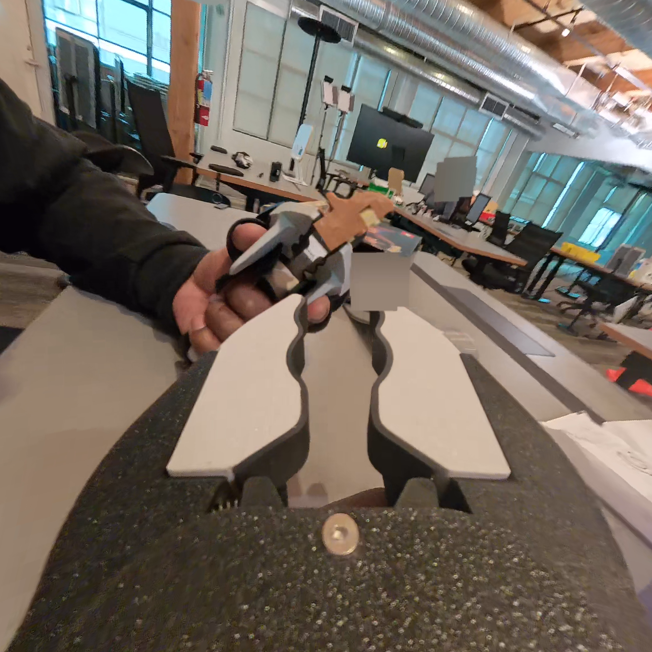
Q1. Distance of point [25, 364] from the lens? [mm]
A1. 233 mm

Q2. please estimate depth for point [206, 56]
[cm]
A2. 467.9 cm

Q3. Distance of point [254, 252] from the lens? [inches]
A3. 7.1 in

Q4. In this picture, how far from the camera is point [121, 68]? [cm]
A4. 187.3 cm

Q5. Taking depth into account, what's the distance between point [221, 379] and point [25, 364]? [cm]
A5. 23.9 cm

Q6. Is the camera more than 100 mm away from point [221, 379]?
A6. no

